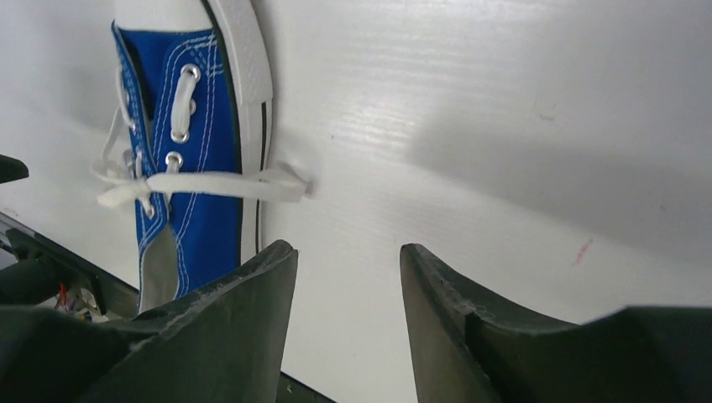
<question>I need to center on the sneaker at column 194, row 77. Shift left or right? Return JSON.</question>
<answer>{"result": "left"}</answer>
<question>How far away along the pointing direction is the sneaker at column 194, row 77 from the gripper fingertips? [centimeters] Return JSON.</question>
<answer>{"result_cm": 10.0}</answer>
